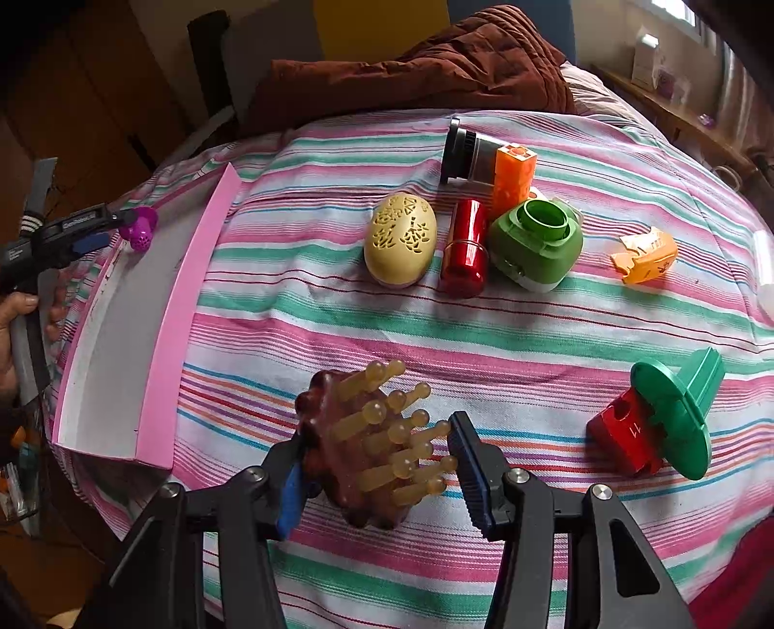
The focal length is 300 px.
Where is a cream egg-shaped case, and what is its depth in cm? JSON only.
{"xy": [401, 240], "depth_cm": 16.1}
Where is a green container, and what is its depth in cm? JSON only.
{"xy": [537, 245], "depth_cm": 13.7}
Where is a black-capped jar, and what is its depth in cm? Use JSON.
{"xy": [467, 150], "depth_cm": 18.1}
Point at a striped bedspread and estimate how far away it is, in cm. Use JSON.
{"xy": [484, 329], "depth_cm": 15.5}
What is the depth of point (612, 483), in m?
0.102
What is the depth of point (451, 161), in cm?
18.5
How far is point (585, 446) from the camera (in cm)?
11.5
